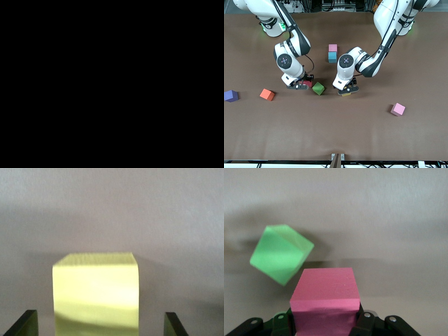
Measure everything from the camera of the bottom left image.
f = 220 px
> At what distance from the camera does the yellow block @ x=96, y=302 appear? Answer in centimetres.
14.5 centimetres
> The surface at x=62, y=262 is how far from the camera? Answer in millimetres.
166 millimetres
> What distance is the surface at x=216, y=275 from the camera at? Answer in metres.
0.204 metres
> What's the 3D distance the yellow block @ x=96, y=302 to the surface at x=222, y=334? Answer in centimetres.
14.7 centimetres
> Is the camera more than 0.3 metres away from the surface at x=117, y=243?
no
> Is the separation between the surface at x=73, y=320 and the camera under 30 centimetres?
yes
